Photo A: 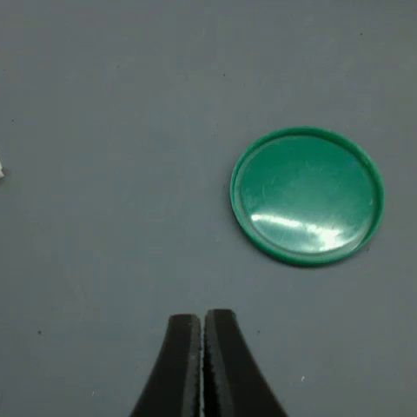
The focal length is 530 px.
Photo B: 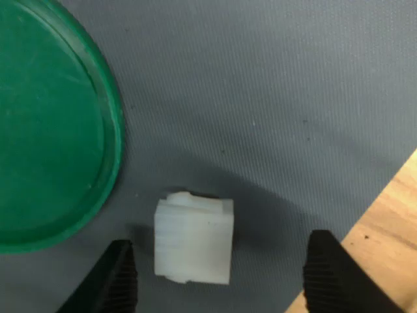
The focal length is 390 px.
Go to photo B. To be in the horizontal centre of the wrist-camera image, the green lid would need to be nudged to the right.
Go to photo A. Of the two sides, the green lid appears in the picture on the right.
